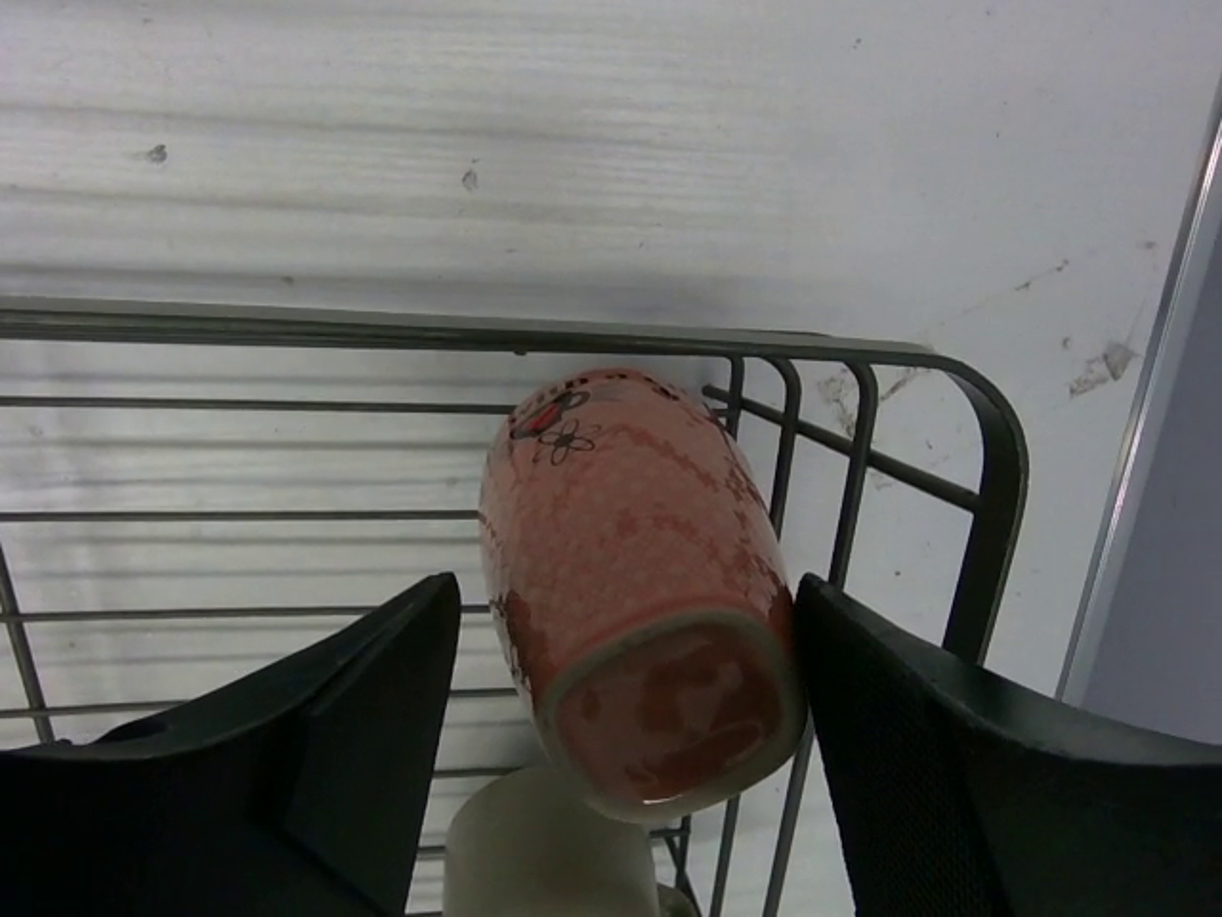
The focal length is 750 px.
Prompt: Suppose a sound pulse were emitted from the camera. Which would it hit sooner, the pink mug near [640, 574] or the olive mug near [554, 851]?
Response: the pink mug

Prompt: To bring the camera into contact with one of the olive mug near [554, 851] or the pink mug near [640, 574], which needs more travel?
Response: the olive mug

